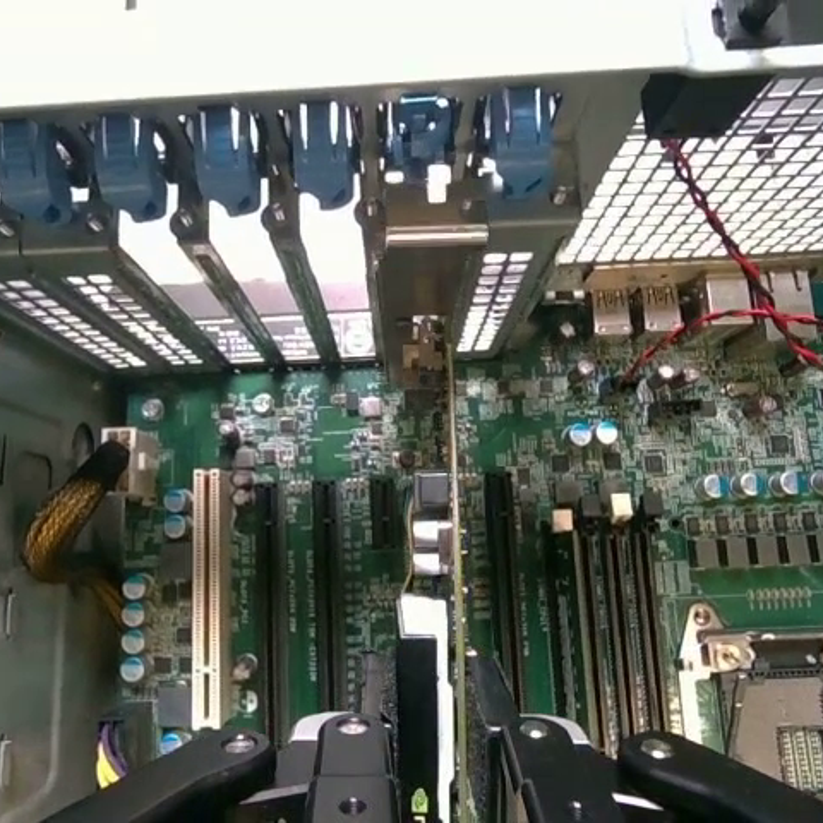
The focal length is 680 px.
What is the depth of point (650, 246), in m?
0.210
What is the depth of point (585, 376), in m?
0.242
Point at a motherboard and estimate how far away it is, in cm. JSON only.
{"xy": [648, 463], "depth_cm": 24.3}
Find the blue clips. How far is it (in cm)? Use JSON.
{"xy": [326, 144], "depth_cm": 13.4}
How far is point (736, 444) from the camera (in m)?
0.244
